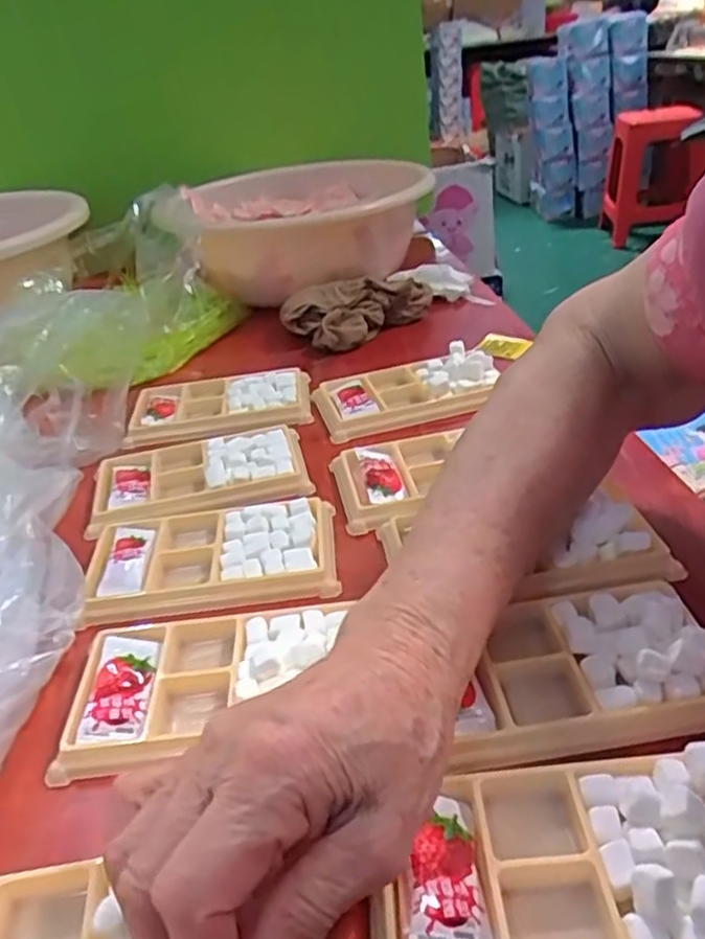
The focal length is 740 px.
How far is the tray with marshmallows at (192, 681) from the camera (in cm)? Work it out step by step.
Edge pixels: (47, 785), (349, 603)
Actual size ~ 15.4 cm
Size in the image = sqrt((349 - 47)**2 + (785 - 603)**2) = 353 px
Depth = focal length * actual size / size in the image = 740 * 15.4 / 353 = 32.3 cm
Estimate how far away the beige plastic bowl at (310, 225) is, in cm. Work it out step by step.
Edge pixels: (199, 236), (433, 190)
Actual size ~ 25.1 cm
Size in the image = sqrt((433 - 199)**2 + (236 - 190)**2) = 238 px
Depth = focal length * actual size / size in the image = 740 * 25.1 / 238 = 78.0 cm
